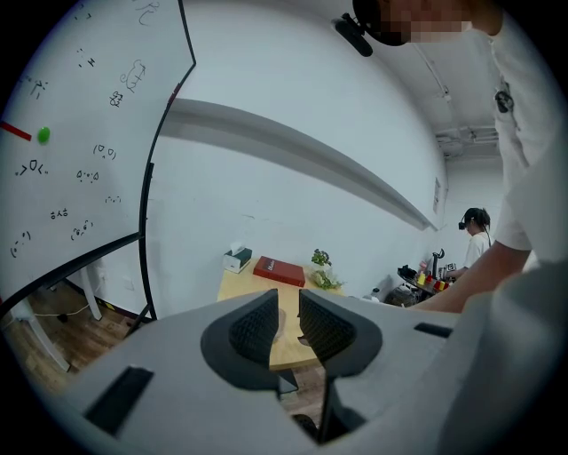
Estimate the distance from the camera to pixel <301, 198>. [cm] Round it. Digits only. 82
Depth reading at the table at <252, 287>? [cm] Round it. Digits only. 50
camera to pixel <275, 349> distance pls
[cm] Round it. Digits only. 26
How distant is the table at <252, 287> from pixel <301, 198>? [cm] Round it. Digits only. 57
Which lies at a shorter distance from the camera: pixel <184, 278> or pixel <204, 120>? pixel <204, 120>
In three-dimensional space, how far apart are pixel <190, 159> and pixel <214, 196>? [cm] Round it. Digits only. 24
